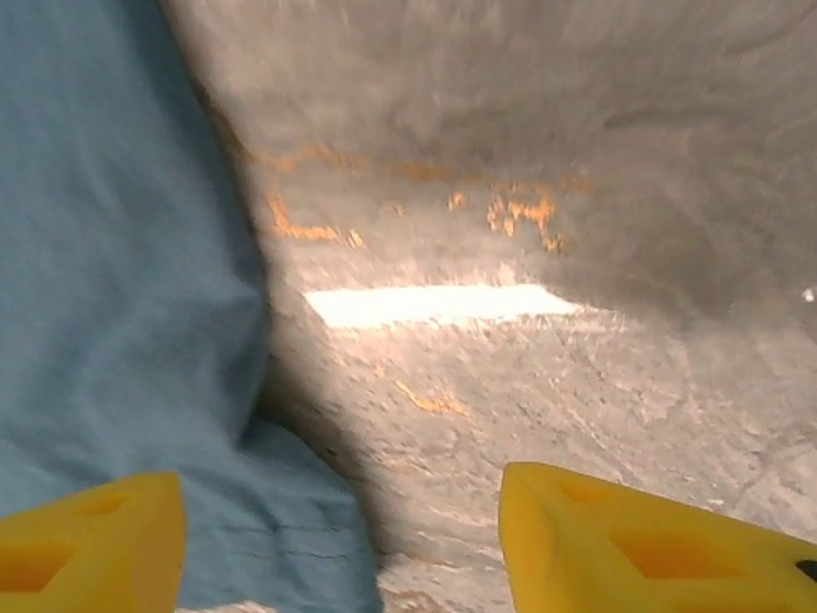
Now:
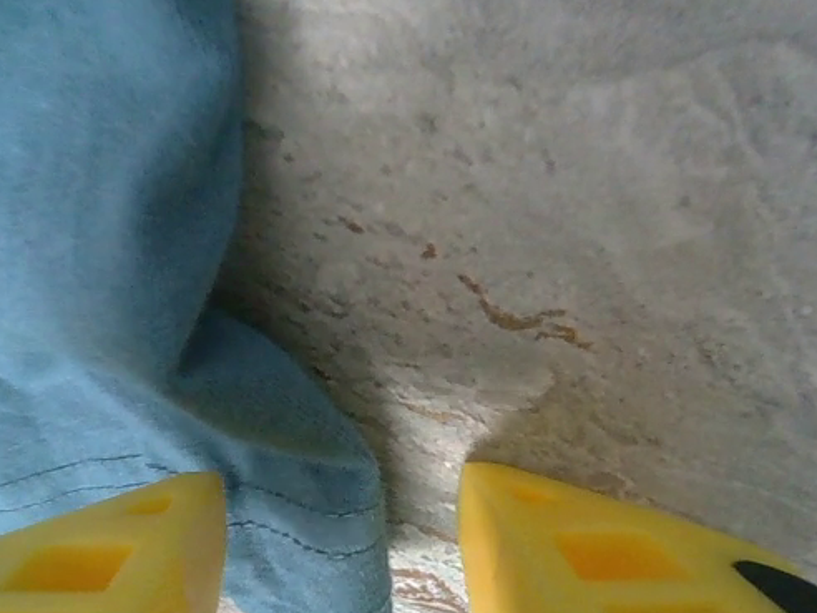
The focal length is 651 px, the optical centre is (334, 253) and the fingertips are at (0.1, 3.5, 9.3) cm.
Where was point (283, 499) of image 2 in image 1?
[305, 530]
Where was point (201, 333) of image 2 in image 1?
[249, 428]
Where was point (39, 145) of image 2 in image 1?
[159, 336]
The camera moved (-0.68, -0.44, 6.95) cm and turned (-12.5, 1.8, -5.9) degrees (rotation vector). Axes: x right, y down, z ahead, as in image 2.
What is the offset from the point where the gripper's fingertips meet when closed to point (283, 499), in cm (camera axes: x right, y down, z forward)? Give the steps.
Same point in image 1: (305, 530)
Lens distortion: small
Without the rotation = (305, 530) rotated by (12.5, -1.8, 5.9) degrees = (267, 370)
Disparity in y = 370 - 499 = -129 px
Pixels from centre = 370 - 253 = 117 px
Depth = (focal length * move down - pixels from centre * move ahead) / disparity = (651 * (-0.44) - 117 * 6.95) / (-129) = (-286.44 - 813.15) / (-129) = -1099.59 / (-129) = 8.5 cm
Right of the camera = (x - centre x) * depth / focal length = (283 - 334) * 8.5 / 651 = -0.7 cm
Down from the camera = (y - centre y) * depth / focal length = (499 - 253) * 8.5 / 651 = 3.2 cm
Offset = (right, down, depth) - fingertips = (-0.7, 3.2, 8.5) - (0.1, 3.5, 9.3) = (-0.8, -0.3, -0.8) cm
Is that point where the fingertips would close? yes
